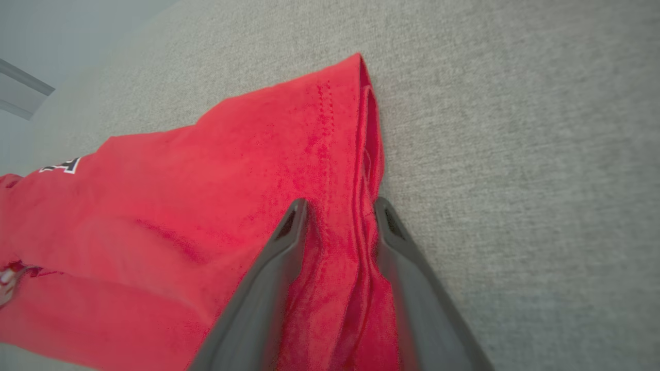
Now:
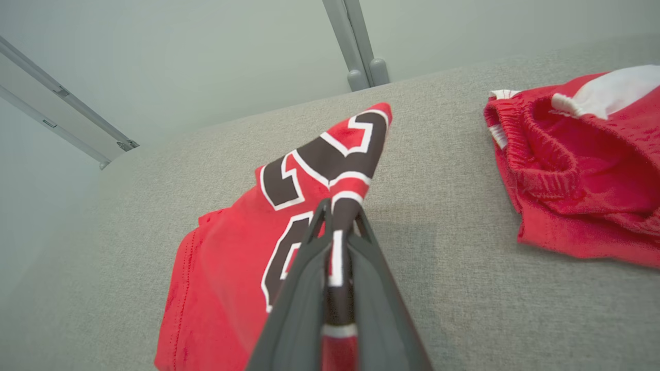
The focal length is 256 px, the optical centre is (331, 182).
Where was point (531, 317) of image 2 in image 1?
[549, 44]
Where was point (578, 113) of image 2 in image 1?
out of view
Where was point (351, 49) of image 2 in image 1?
out of view
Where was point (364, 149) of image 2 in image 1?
moved
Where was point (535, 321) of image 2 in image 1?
[556, 47]
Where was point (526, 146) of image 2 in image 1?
out of view
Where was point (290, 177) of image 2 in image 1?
moved
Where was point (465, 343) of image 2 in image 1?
[458, 102]
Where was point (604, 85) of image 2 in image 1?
out of view
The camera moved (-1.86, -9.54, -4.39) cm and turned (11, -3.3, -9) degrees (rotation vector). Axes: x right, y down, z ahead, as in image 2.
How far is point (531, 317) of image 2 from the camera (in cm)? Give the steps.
Same point in image 1: (549, 44)
Lens distortion: too large to triangulate
Depth by eye ≈ 13.8 cm
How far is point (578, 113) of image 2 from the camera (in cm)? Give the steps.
Same point in image 1: out of view, so can't triangulate
Depth by eye ≈ 14.5 cm
